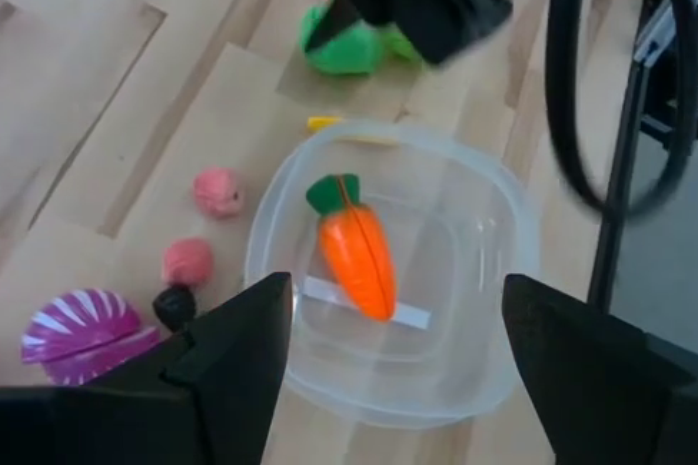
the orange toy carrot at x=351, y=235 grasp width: 37 mm
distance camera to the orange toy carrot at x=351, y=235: 273 mm
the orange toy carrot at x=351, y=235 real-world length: 95 mm
